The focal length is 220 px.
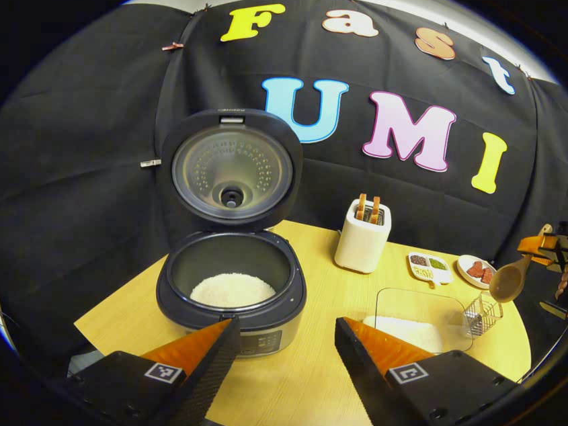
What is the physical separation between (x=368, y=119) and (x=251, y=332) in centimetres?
77.0

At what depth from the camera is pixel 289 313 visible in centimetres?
24.2

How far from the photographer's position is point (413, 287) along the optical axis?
0.480 meters

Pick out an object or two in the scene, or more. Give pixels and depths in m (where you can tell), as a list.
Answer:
- white toaster (363, 236): 0.493 m
- round wooden table (302, 389)
- wooden spoon (509, 281)
- wire chopstick holder (481, 315)
- rice cooker (231, 295): 0.354 m
- divided dish (429, 268): 0.540 m

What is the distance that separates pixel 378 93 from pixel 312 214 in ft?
1.922

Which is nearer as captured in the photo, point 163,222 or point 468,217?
point 468,217

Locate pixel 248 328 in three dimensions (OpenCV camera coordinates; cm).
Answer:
(-4.3, 15.2, 21.5)

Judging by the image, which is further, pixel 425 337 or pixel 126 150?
pixel 126 150

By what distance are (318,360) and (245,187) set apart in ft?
1.203

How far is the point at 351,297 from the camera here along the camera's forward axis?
44.7 centimetres

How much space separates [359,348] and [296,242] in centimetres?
57.5

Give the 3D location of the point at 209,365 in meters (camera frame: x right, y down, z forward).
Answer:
(-0.038, 0.084, 0.075)

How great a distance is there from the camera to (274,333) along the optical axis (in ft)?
0.750

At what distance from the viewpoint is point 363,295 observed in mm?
453

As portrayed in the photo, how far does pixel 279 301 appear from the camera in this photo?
260mm

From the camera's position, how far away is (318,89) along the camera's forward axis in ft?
2.144

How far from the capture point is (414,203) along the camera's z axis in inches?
27.38

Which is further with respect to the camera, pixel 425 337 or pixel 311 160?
pixel 311 160
